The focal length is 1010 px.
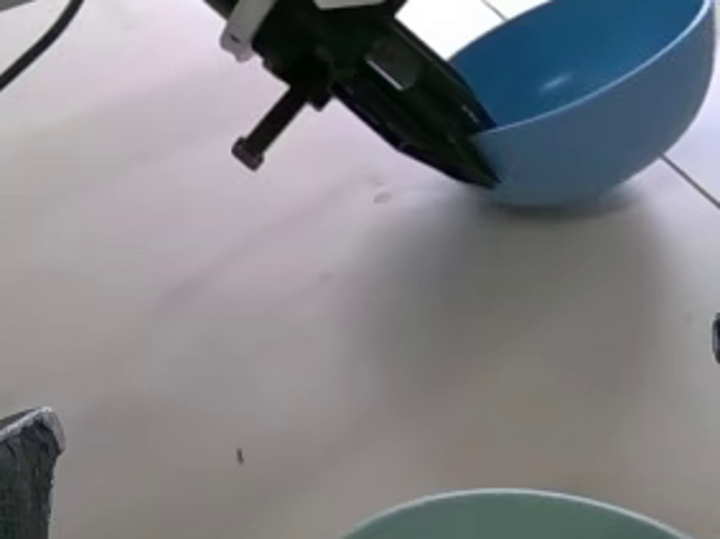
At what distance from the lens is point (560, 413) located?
0.348 m

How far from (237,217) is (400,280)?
98 mm

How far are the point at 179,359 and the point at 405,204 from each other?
0.410ft

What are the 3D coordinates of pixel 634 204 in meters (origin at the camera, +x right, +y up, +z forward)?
(0.113, 0.026, 0.425)

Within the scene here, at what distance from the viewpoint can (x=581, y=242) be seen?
411 mm

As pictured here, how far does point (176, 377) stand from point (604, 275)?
6.75 inches

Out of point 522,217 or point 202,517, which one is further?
point 522,217

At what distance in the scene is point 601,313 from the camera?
379 millimetres

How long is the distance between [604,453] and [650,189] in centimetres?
14.2

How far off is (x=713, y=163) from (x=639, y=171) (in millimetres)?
40

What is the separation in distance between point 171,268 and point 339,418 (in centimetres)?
12.7

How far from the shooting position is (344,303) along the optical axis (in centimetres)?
41.2

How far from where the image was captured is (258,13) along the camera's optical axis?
0.363 m

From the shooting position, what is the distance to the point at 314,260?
1.434ft

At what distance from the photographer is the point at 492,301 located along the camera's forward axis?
1.293 feet

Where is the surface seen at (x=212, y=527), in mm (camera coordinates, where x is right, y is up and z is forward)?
(-50, -87, 331)

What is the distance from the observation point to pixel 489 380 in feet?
1.197

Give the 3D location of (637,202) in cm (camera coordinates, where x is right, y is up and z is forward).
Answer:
(11.4, 2.7, 42.6)

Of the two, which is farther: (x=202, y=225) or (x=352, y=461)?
(x=202, y=225)

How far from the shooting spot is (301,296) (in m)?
0.421

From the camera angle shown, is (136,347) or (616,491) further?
(136,347)
